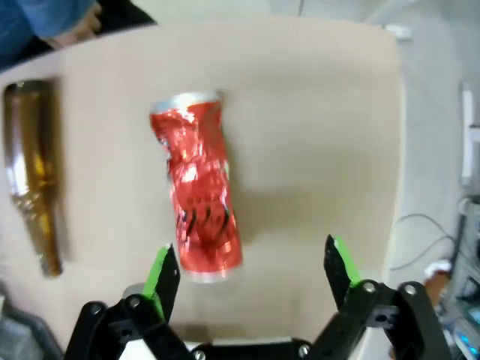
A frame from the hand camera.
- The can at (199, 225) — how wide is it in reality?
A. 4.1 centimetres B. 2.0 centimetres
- A
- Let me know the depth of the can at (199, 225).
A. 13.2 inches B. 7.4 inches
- B
